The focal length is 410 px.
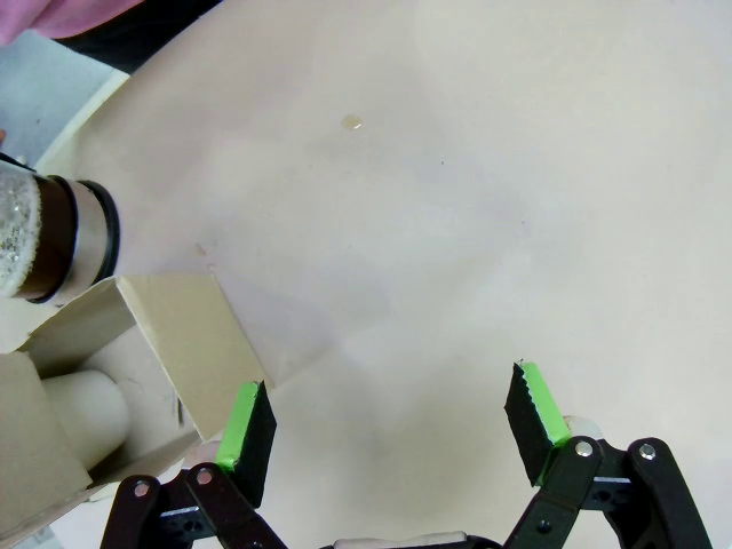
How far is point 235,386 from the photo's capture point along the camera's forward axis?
0.203m

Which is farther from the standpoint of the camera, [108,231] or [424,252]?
[108,231]

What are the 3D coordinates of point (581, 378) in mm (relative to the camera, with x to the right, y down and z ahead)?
(129, 58, 221)

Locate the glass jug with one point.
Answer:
(23, 229)

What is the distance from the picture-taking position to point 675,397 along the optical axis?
210 millimetres

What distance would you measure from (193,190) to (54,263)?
10.9cm

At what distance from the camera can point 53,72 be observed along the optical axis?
4.714 feet

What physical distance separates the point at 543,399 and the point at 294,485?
19.2 centimetres

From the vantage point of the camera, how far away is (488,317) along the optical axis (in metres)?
0.231

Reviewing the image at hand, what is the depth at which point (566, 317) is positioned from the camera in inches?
8.83

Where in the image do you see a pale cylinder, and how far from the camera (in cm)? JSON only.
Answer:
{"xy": [80, 418], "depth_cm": 20.3}

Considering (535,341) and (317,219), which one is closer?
(535,341)

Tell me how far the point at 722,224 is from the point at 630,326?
0.108 metres

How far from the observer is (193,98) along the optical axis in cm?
26.6

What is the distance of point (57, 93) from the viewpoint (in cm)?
141.2

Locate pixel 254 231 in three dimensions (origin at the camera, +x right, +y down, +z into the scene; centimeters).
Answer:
(-7.0, -3.1, 25.3)

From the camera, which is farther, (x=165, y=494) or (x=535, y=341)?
(x=535, y=341)

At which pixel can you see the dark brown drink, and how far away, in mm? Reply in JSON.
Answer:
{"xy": [56, 245], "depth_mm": 214}

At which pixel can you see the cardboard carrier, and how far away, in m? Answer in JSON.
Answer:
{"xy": [173, 336], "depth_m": 0.176}

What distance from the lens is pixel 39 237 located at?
0.655 ft

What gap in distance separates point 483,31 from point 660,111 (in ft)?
0.447
